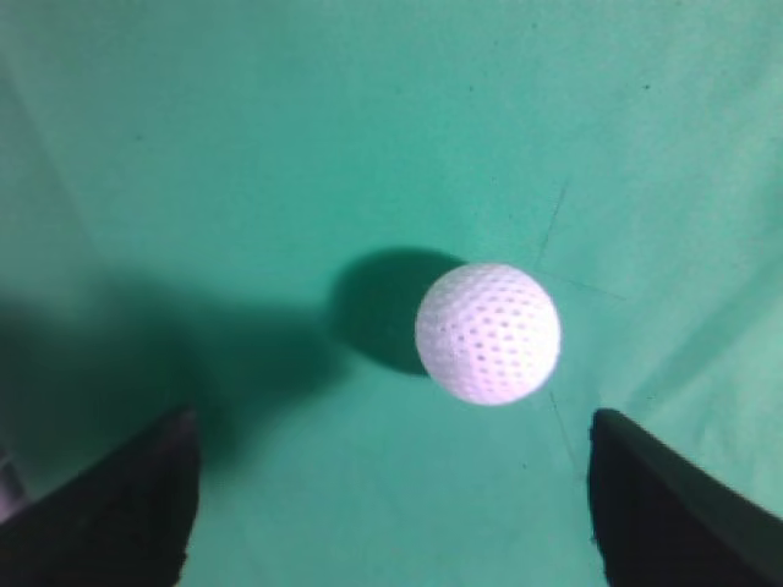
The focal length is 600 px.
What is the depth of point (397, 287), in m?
0.199
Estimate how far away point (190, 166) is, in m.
0.207
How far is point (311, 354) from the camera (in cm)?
20.3
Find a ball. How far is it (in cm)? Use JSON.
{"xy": [487, 323], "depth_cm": 14.7}
